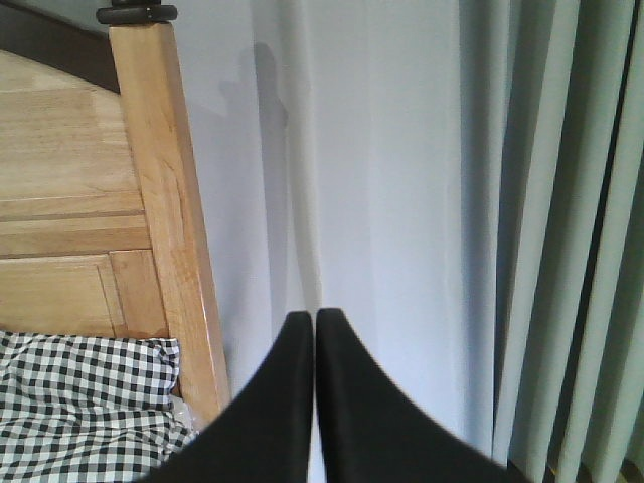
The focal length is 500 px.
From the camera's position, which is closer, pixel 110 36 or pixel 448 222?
pixel 110 36

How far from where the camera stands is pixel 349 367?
9.0 centimetres

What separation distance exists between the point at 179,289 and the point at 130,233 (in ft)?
0.335

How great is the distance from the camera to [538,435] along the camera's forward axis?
1.025 metres

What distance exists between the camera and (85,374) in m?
0.702

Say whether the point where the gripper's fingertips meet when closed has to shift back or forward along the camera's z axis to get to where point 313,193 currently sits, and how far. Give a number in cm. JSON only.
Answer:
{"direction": "forward", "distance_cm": 59.0}

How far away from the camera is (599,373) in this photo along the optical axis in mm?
949

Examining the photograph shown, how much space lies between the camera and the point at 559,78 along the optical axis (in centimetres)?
76.3

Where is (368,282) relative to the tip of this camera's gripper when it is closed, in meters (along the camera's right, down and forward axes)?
(0.090, 0.071, 0.677)

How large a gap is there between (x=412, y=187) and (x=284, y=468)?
71.5cm

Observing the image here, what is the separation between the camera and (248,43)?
2.379ft

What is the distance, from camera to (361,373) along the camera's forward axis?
88 millimetres

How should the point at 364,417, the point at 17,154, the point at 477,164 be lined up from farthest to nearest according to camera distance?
the point at 477,164
the point at 17,154
the point at 364,417

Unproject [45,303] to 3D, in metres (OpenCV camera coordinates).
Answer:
(-0.386, 0.123, 0.732)

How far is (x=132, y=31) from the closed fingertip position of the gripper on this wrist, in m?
0.556

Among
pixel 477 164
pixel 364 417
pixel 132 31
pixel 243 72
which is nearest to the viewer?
pixel 364 417

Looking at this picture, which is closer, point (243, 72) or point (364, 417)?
point (364, 417)

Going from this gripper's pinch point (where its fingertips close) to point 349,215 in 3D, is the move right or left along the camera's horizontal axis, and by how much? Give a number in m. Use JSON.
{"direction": "right", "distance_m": 0.057}

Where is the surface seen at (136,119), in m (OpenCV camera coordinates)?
(-0.216, -0.123, 0.618)

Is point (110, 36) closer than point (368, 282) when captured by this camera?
Yes

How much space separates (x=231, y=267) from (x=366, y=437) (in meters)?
0.773

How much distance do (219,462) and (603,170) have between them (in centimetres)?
89.1

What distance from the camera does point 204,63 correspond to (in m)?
0.735

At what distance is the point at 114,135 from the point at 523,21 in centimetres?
61.9

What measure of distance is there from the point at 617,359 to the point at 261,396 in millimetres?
1100

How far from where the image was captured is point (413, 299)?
79.9 cm

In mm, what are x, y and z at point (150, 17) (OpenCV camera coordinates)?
(-183, -229, 572)
